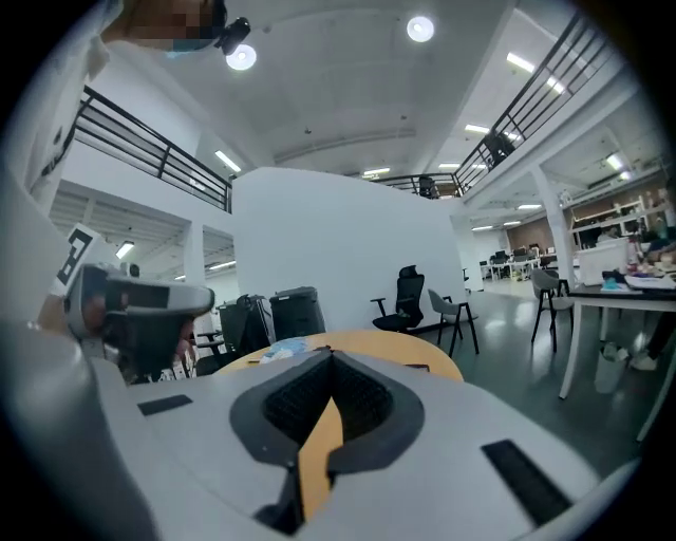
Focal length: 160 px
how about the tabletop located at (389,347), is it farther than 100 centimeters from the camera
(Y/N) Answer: N
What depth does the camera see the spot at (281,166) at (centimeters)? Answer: Roughly 492.9 centimeters
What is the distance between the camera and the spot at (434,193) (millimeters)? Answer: Roughly 3721 millimeters
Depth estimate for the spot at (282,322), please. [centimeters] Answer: Roughly 174.3 centimeters
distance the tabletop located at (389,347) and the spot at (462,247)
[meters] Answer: Roughly 5.058 meters
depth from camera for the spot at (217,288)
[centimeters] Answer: Roughly 486.5 centimeters
